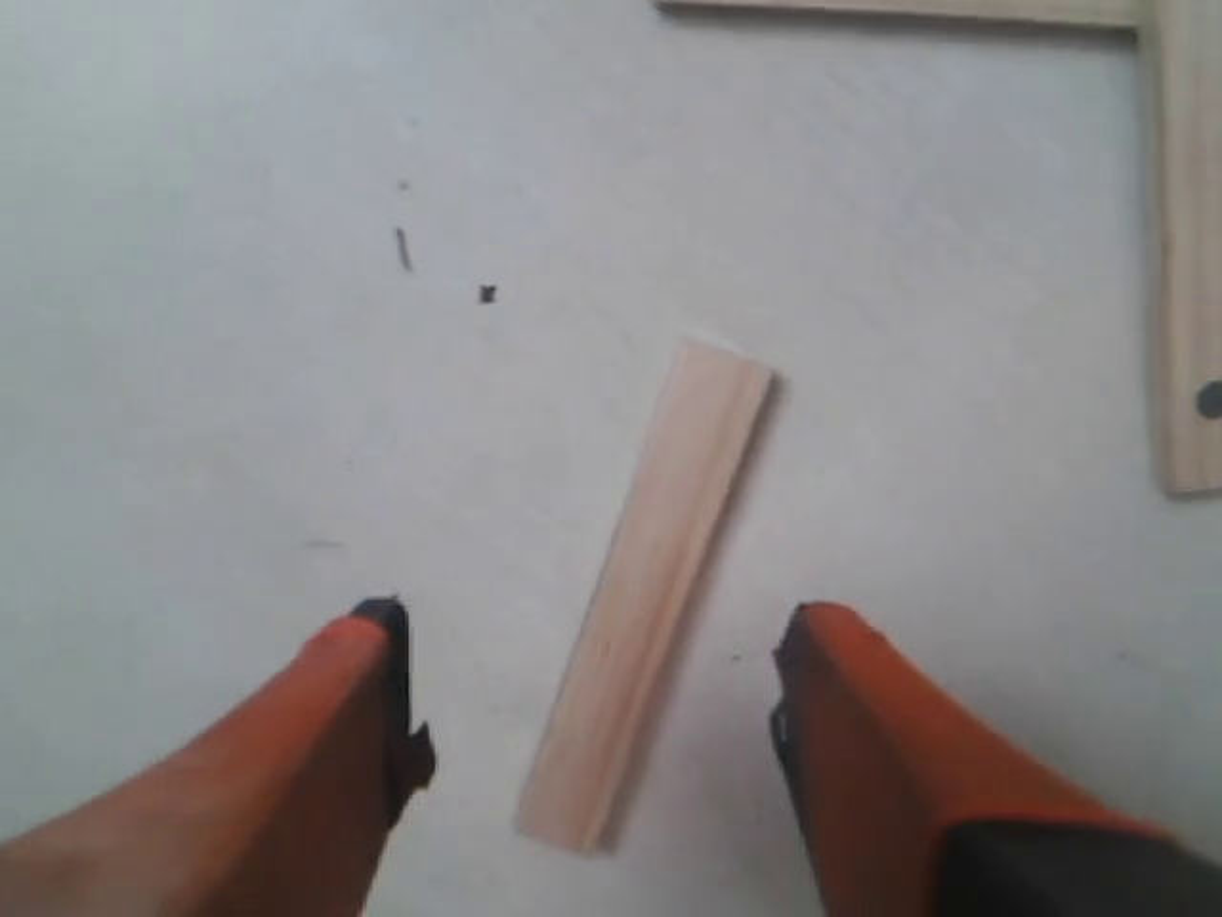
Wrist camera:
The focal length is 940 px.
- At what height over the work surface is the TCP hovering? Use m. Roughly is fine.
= 0.07
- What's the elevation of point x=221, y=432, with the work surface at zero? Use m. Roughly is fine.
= 0.00
